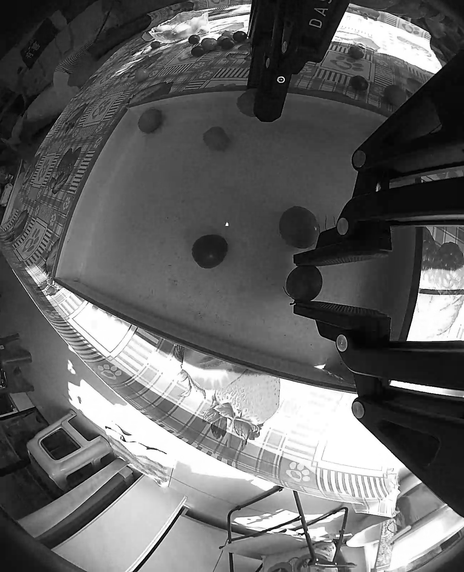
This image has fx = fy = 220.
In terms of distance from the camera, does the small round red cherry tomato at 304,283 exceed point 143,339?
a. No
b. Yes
a.
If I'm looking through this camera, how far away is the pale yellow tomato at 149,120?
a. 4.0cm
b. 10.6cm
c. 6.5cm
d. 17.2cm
d.
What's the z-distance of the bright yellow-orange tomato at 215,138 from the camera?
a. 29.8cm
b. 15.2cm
b.
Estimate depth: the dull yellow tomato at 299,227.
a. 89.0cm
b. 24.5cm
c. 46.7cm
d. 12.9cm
d.
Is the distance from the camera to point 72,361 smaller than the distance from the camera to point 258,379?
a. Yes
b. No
b.
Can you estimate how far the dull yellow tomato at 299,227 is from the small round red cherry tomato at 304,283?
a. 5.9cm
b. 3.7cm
b.
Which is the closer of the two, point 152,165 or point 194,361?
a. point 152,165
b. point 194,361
b.
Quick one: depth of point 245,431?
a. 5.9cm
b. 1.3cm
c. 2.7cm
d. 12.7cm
d.
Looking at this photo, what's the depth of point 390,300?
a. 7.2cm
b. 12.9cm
b.
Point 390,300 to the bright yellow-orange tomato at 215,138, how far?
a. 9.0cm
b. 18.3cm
b.
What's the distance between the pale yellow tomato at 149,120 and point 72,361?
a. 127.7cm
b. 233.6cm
a.
